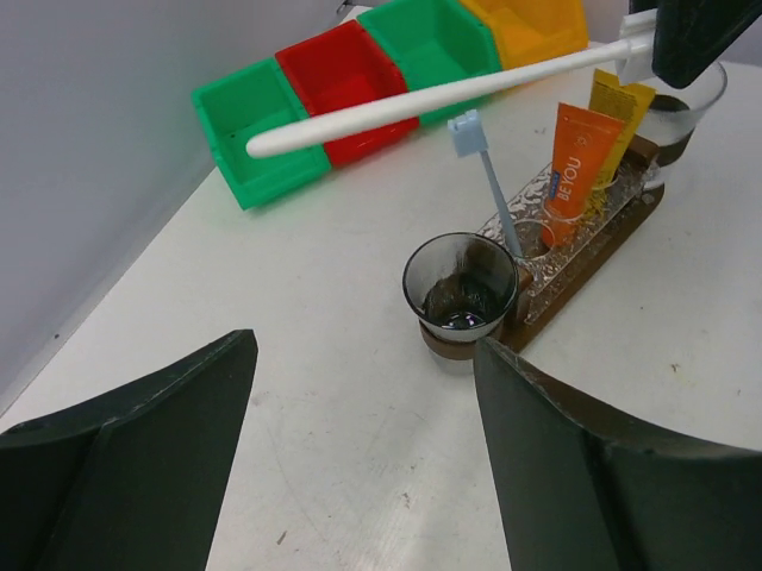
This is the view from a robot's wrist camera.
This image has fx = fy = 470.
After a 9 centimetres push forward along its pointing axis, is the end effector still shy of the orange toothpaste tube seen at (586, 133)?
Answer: Yep.
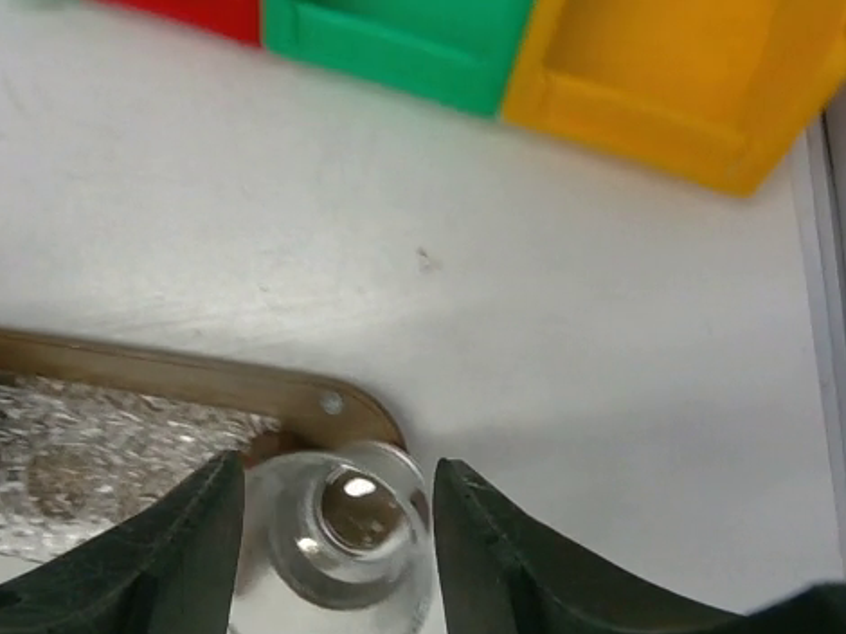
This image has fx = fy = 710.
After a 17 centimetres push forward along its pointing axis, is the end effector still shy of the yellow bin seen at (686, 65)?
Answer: Yep.
